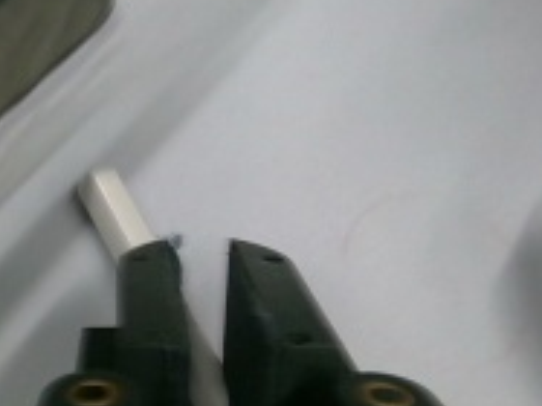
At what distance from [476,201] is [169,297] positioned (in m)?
0.089

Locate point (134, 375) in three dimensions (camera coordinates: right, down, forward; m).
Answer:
(-0.016, 0.020, 0.072)

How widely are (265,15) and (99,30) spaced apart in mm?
42

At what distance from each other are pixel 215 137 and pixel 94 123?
27 millimetres

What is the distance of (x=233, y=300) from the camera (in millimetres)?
95

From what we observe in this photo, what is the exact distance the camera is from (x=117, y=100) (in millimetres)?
141

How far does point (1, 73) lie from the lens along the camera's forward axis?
0.121m

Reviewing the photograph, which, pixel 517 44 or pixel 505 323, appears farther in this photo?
pixel 517 44

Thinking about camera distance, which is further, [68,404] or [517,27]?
[517,27]

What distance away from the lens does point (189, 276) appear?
4.44 inches

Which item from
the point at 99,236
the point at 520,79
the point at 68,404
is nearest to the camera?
the point at 68,404

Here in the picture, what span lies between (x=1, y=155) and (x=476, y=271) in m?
0.103

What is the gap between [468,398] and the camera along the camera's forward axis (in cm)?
12.5

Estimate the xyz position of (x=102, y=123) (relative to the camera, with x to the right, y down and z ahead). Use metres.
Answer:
(-0.037, -0.018, 0.137)

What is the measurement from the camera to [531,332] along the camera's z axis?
0.449 ft

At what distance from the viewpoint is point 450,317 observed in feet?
0.439

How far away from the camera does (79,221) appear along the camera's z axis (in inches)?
4.86

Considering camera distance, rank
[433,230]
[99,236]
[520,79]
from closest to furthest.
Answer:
[99,236], [433,230], [520,79]

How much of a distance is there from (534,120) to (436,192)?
1.44 inches

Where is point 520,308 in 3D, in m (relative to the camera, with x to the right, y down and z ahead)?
(0.050, 0.022, 0.139)

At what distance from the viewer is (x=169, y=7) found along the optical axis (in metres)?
0.159

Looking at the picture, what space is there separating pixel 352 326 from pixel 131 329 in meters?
0.062

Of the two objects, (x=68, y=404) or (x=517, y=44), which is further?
(x=517, y=44)
